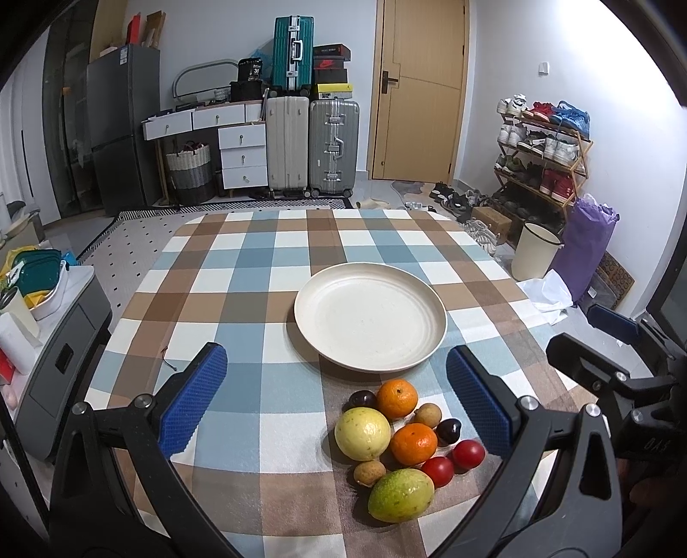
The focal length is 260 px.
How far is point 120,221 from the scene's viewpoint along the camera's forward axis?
1.559 meters

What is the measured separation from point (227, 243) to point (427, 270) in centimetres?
38.1

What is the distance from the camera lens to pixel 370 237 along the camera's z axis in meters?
0.539

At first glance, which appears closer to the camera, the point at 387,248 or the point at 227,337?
the point at 227,337

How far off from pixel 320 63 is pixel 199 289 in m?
1.862

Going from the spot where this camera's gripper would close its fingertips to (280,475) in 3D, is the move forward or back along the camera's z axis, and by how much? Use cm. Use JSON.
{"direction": "forward", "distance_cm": 4.5}

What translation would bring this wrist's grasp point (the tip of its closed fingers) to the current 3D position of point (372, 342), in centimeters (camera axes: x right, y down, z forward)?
(4.4, 5.5, 17.8)

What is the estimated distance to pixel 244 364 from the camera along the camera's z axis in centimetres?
27.4

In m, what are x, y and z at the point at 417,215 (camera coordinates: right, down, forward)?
(0.209, -0.136, 0.652)

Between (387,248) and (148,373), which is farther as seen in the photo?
(387,248)

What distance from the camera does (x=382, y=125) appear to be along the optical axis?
6.778ft

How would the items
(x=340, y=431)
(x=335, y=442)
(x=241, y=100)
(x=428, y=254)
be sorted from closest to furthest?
(x=340, y=431) < (x=335, y=442) < (x=428, y=254) < (x=241, y=100)

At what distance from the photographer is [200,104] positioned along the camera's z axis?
57.72 inches

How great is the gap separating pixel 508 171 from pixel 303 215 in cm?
149.8

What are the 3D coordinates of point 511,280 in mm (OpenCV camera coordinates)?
(343, 24, 434)

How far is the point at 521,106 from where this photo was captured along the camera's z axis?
1112 millimetres

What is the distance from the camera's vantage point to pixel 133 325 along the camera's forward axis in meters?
0.293

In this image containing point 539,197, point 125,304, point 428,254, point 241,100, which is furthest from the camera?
point 241,100

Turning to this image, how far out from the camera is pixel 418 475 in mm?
147

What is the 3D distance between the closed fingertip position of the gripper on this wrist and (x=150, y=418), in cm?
9.4

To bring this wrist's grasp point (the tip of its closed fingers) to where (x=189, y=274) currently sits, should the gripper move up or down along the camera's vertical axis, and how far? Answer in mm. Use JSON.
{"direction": "up", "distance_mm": 25}

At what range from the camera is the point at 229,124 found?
1.517 m

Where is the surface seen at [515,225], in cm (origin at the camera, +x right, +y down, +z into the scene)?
(112.5, -26.7, 137.0)

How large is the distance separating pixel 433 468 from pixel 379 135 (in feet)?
7.866

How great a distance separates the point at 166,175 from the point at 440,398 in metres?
2.285

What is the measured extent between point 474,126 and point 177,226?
2.607 metres

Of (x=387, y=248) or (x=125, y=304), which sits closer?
(x=387, y=248)
